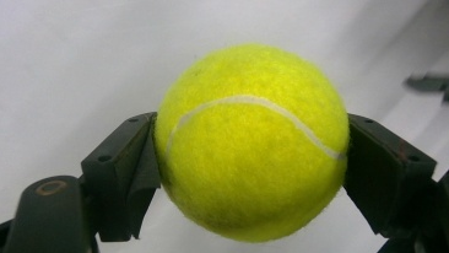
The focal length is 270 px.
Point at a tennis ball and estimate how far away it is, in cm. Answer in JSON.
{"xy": [252, 132], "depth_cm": 7.7}
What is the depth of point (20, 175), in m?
0.179
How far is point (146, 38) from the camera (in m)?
0.180
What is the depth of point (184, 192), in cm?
8.6
